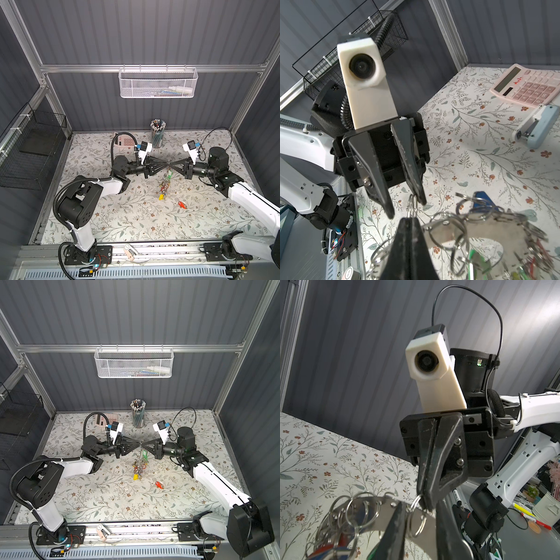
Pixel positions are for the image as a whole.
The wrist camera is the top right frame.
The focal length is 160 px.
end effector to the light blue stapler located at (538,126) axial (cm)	24.0
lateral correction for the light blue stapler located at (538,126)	right
